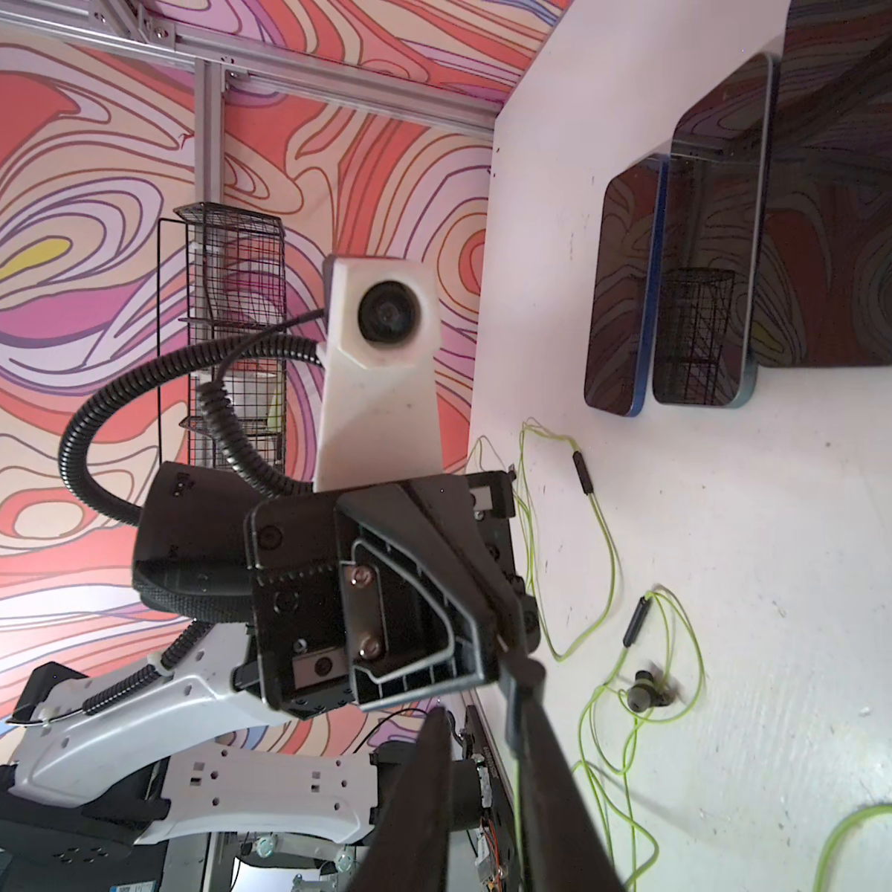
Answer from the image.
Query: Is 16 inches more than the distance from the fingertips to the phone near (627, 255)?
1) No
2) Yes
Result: 2)
